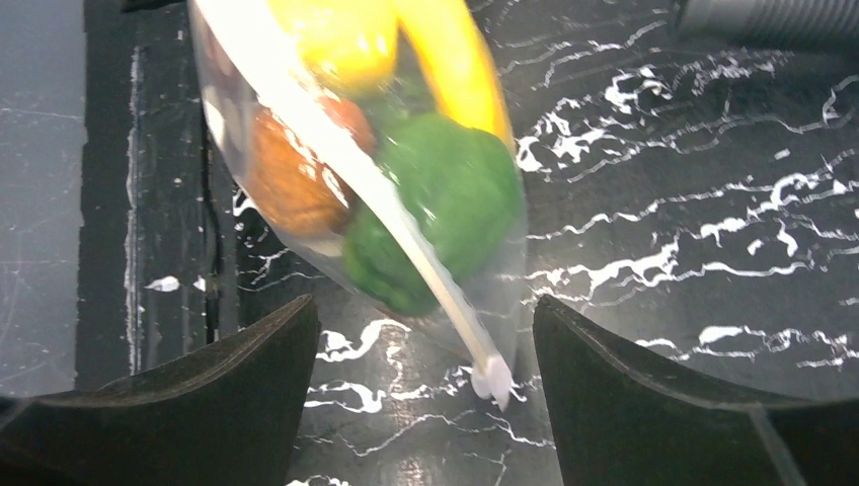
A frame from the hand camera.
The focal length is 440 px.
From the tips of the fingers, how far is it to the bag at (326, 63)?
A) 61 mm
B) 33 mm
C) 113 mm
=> C)
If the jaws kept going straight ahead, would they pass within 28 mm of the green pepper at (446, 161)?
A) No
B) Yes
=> B)
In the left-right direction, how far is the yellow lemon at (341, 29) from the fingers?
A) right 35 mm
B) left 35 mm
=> B)
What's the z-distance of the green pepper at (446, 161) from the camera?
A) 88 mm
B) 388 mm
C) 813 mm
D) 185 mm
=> D)
